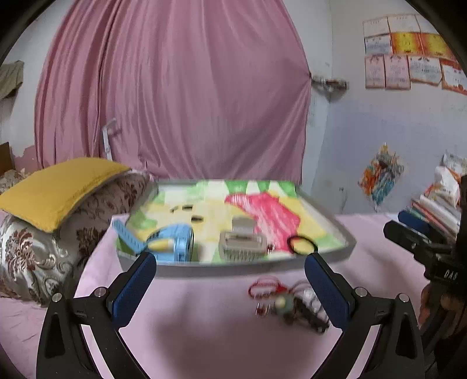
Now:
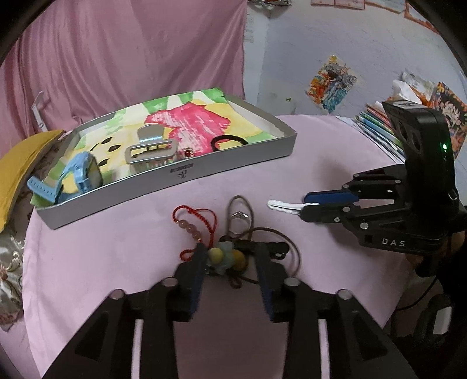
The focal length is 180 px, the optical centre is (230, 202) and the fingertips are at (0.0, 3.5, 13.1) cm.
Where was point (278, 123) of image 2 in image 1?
[341, 228]
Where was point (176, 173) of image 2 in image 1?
[264, 267]
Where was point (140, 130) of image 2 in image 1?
[235, 219]
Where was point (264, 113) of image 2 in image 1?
[328, 214]
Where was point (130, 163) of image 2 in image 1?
[224, 248]
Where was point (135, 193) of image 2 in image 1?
[224, 274]
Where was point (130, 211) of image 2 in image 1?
[216, 287]
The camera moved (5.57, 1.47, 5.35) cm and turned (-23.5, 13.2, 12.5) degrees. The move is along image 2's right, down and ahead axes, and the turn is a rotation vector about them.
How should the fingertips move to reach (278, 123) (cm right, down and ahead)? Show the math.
Match in image 1: (341, 228)
Lens distortion: too large to triangulate
Estimated depth ≈ 26.2 cm
Right of the camera ≈ 7.7 cm
Down from the camera ≈ -12.8 cm
Offset = (right, down, depth) − fingertips = (7.7, -12.8, 26.2) − (0.0, 3.5, 13.1) = (7.7, -16.3, 13.1) cm
Between the fingers? no
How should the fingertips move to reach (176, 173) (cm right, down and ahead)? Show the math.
Match in image 1: (264, 267)
Lens distortion: too large to triangulate
Estimated depth ≈ 19.0 cm
Right of the camera ≈ -6.0 cm
Down from the camera ≈ -3.2 cm
Offset = (right, down, depth) − fingertips = (-6.0, -3.2, 19.0) − (0.0, 3.5, 13.1) = (-6.0, -6.7, 5.9) cm
Between the fingers? no
